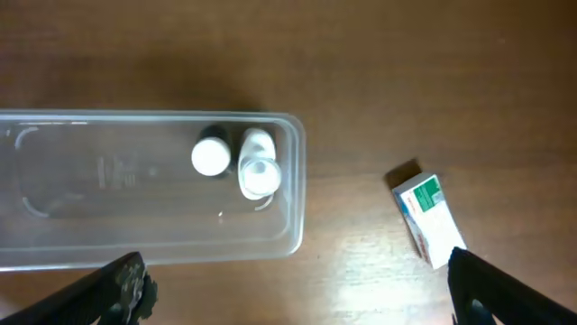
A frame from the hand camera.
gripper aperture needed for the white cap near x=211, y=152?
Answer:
Around 3.1 cm, I'd say.
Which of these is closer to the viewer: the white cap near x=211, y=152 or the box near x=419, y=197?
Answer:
The white cap, by the look of it.
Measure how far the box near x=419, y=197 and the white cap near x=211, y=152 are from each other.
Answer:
They're about 26.6 cm apart.
